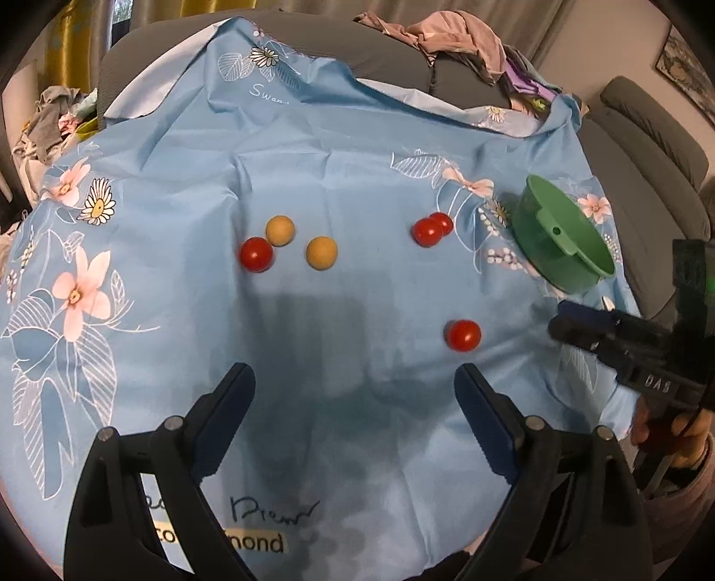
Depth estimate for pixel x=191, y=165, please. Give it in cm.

The camera is 22.2 cm from pixel x=191, y=165.

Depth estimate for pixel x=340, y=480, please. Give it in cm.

The camera is 12.2 cm from pixel x=340, y=480.

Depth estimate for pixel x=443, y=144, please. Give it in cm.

The camera is 46.0 cm from pixel x=443, y=144.

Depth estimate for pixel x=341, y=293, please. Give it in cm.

The camera is 21.9 cm from pixel x=341, y=293.

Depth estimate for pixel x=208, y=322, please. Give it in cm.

The camera is 16.9 cm from pixel x=208, y=322.

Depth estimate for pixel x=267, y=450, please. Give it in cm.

The camera is 13.6 cm from pixel x=267, y=450.

